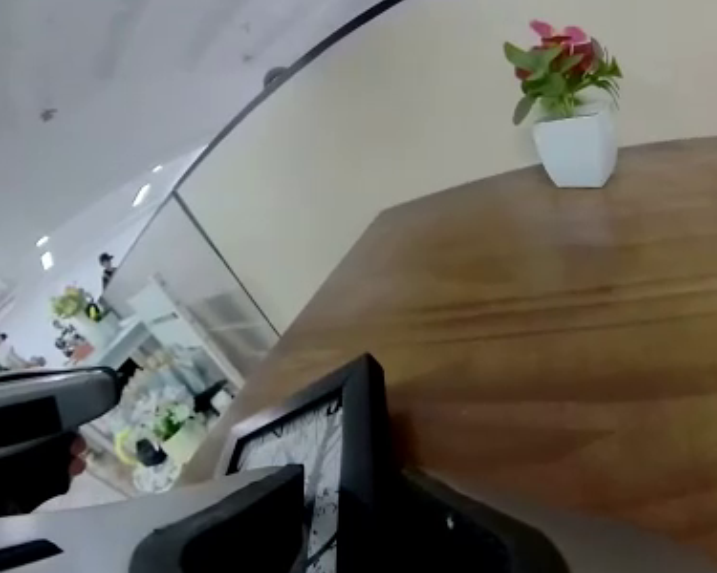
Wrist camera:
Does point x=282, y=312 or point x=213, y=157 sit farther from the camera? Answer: Point x=282, y=312.
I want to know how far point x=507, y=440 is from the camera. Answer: 10.0 cm.
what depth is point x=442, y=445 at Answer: 11.1 cm.
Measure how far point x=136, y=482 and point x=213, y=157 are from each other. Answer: 93.5 cm.
